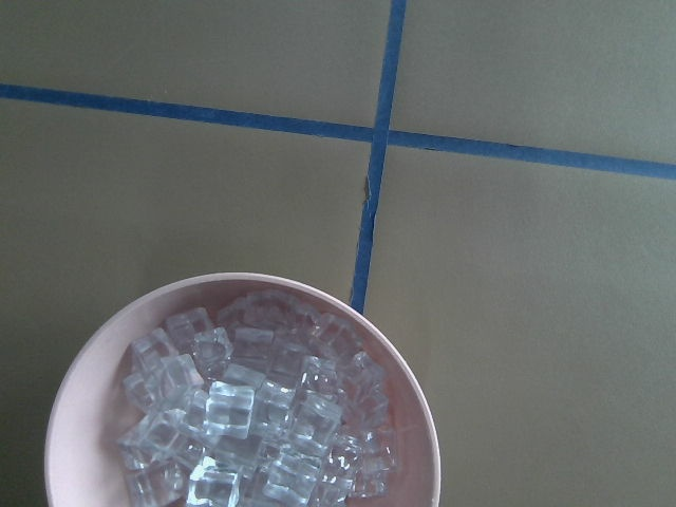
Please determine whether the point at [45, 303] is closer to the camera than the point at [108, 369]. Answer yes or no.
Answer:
No.
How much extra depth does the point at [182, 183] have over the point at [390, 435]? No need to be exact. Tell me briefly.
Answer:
Roughly 5 centimetres farther from the camera.
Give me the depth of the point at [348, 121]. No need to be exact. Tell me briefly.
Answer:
Roughly 34 centimetres.
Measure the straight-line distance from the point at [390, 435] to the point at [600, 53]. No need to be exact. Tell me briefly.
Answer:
roughly 29 centimetres
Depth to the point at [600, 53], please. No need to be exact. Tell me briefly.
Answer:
33 centimetres, roughly.
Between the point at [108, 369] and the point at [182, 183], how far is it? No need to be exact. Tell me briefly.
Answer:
Best guess: 14 centimetres.
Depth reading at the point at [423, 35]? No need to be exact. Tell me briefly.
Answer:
About 33 centimetres.
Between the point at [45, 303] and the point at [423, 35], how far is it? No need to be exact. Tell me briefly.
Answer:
~33 centimetres
